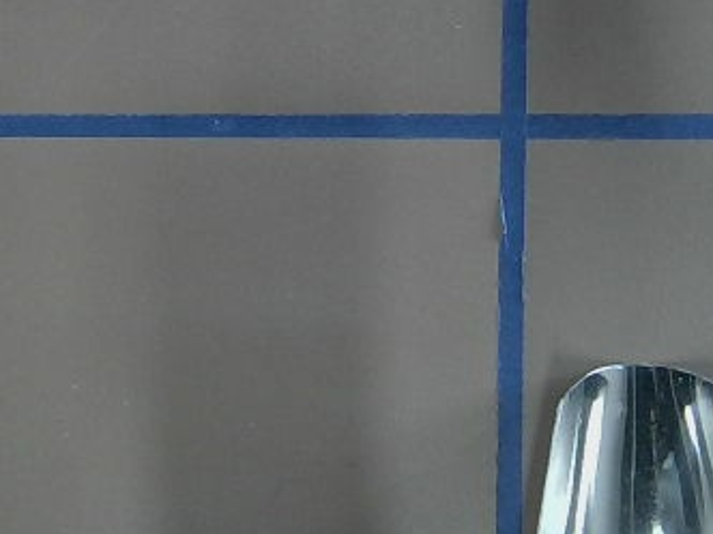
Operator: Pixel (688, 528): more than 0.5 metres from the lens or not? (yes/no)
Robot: no
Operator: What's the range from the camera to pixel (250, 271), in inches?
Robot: ~16.2 inches
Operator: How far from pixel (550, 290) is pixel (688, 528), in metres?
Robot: ~0.099 metres
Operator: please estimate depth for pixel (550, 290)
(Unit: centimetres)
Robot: ~40.1 centimetres
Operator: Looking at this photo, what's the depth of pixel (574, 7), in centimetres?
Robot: ~40.2 centimetres
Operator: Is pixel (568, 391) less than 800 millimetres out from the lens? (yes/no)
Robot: yes
